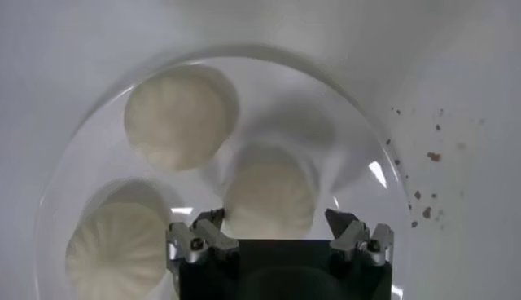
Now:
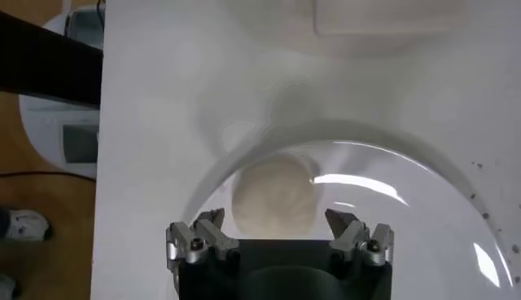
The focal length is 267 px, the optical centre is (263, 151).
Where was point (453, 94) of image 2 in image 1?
[384, 36]
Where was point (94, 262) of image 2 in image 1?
out of view
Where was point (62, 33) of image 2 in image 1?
out of view
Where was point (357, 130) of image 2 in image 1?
[282, 61]
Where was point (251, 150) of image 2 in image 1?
[162, 68]
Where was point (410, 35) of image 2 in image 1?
out of view
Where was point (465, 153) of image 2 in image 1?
[387, 98]
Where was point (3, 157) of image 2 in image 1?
out of view
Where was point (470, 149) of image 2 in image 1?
[392, 95]
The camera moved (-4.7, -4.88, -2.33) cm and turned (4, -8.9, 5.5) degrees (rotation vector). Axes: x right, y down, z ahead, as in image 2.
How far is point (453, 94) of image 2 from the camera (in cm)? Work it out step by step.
In image 1: (384, 36)
Lens distortion: small
With the camera's turn undone = (384, 36) rotated by (-4, 8.9, -5.5) degrees = (422, 35)
Shift in y = 35 − 94 = -59 px
Pixels from centre = 35 − 151 = -116 px
Depth = (focal length × move down − pixels from centre × move ahead) / shift = (267 × (-4.88) − (-116) × (-2.33)) / (-59) = (-1302.96 − 270.28) / (-59) = -1573.24 / (-59) = 26.7 cm
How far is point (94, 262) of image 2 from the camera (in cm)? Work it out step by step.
In image 1: out of view, so can't triangulate
Estimated depth ≈ 28.5 cm
